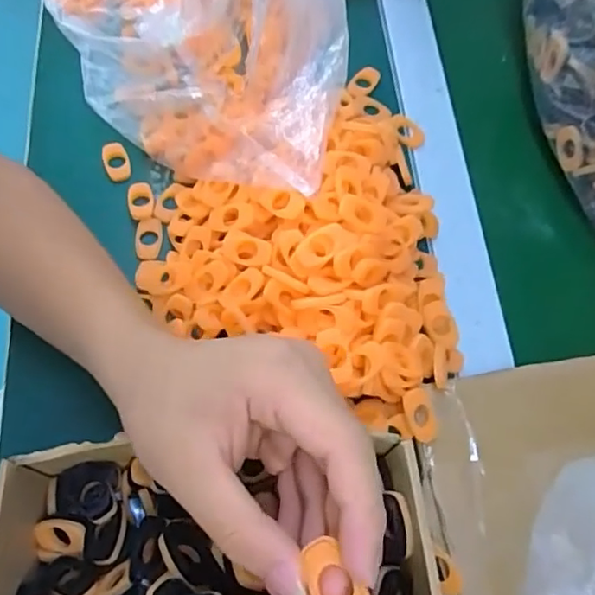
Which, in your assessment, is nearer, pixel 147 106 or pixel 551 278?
pixel 147 106

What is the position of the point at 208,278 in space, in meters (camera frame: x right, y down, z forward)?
(-0.060, -0.011, 0.376)

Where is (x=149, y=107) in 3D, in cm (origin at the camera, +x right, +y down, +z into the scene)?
(-11.8, -14.7, 44.7)

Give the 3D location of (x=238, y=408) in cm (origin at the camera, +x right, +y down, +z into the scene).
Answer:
(-2.3, 4.2, 21.0)

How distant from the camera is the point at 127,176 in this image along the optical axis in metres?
0.434

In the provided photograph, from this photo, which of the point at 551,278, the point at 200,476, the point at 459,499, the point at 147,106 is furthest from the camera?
the point at 551,278

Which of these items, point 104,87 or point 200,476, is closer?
point 200,476

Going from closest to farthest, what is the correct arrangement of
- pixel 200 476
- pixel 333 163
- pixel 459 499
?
pixel 200 476
pixel 459 499
pixel 333 163

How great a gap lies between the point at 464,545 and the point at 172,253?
0.265 metres

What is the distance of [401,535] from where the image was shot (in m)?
0.286

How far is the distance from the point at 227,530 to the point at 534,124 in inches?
17.40

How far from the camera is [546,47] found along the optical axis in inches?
18.65

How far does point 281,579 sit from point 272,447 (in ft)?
0.192

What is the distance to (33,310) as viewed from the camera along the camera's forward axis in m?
0.319

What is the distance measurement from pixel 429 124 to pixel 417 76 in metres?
0.057

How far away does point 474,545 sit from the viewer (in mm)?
342

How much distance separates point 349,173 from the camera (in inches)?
15.30

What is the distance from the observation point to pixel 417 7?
0.553 meters

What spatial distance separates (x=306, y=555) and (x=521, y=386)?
0.232m

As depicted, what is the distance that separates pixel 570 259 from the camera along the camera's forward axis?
1.653 feet

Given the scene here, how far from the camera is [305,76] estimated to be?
1.262 ft

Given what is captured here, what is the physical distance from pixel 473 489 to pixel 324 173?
0.224 meters
